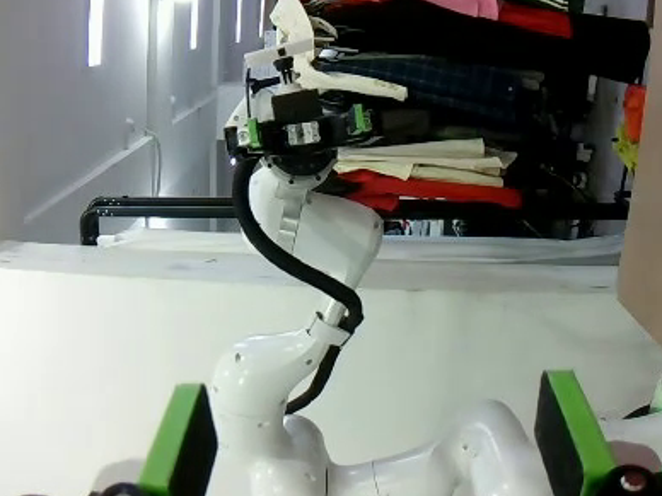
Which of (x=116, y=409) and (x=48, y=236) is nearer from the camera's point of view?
(x=116, y=409)

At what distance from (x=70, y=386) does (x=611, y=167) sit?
2.40m

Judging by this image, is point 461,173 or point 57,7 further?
point 57,7

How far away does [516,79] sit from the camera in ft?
5.87

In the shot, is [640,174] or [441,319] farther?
[441,319]

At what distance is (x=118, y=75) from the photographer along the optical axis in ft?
10.02

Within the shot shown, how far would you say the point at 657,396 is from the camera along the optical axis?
0.99 m

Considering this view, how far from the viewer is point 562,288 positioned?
1.48 meters

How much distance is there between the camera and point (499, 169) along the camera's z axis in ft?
6.33

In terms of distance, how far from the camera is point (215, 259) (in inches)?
69.00

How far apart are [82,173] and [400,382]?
1.85 m

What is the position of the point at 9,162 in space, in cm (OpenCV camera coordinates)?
(-116.1, -29.1, 201.3)

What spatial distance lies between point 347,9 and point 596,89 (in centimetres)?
162.8

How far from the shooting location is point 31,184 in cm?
220.0

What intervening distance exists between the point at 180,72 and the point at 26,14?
218.7cm

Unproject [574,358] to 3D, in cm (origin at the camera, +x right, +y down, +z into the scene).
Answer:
(64.5, 30.3, 155.3)

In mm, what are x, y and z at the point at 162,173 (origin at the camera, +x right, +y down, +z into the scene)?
(-1097, -478, 3914)

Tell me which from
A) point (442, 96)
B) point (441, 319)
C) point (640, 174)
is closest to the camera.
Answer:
point (640, 174)

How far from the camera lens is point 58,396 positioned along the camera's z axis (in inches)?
68.04

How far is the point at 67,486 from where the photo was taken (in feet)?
5.96

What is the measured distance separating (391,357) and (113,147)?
2122 millimetres

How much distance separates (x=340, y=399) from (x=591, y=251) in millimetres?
796

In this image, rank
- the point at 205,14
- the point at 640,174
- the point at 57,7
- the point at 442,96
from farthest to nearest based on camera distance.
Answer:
the point at 205,14 > the point at 57,7 > the point at 442,96 > the point at 640,174
